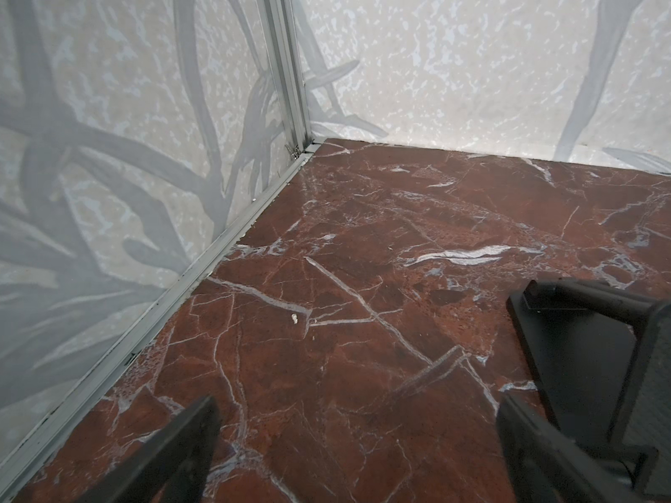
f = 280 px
Distance of point (181,403) from the lens in centimeters?
19.3 centimeters.
Tell me how far into the scene point (336,78) sits, measured from the camera. (in centimeters)
42.0 centimeters.
Could you check which is nearer to the camera, point (109,92) or point (398,94)?
Point (109,92).
Need depth of point (366,463) from the camera. (in centimeters)
15.5 centimeters.
Tell me the distance between point (109,92) and point (398,94). (in centimeters)
32.6 centimeters.
camera to point (666,209) distance pls
(in centimeters)
25.5 centimeters.
What is the depth value of point (144,408) in centimeters?
19.3 centimeters.
Roughly how far is point (181,403) from point (666,209) in the actual scene in centimeters?
45.4 centimeters.
